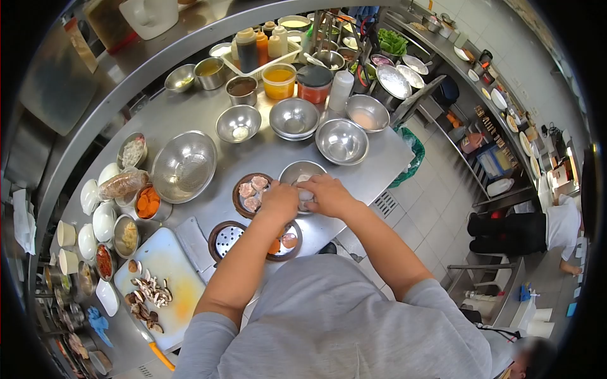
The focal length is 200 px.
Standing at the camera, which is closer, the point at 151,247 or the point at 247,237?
the point at 247,237

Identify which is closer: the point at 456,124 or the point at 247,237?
the point at 247,237

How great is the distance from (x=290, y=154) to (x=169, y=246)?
519 mm

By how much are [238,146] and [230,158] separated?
0.057 meters

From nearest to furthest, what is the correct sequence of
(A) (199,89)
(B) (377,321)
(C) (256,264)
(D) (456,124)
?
(B) (377,321) → (C) (256,264) → (A) (199,89) → (D) (456,124)

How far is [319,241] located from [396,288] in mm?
283

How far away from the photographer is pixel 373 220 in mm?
387

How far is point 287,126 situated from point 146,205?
1.830 ft

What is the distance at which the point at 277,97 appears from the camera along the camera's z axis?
74.0cm

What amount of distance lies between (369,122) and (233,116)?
49.9cm

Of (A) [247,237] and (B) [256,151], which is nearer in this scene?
(A) [247,237]

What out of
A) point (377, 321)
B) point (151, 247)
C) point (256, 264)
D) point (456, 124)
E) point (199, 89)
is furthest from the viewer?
point (456, 124)

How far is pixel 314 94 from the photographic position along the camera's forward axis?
68.6 cm

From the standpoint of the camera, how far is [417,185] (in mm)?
1575

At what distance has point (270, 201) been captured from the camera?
417mm

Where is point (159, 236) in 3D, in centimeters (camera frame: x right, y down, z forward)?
(-47.5, 14.9, 52.3)

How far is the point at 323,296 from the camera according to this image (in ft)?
0.974

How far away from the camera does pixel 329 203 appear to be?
1.422 ft

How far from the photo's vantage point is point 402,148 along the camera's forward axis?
0.693 metres

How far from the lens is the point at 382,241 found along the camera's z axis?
36.0 centimetres

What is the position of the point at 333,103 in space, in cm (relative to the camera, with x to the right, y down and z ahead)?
(13.0, -34.4, 69.3)

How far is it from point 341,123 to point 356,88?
277 mm

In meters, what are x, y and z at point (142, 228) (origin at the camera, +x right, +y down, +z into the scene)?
(-0.595, 0.137, 0.549)
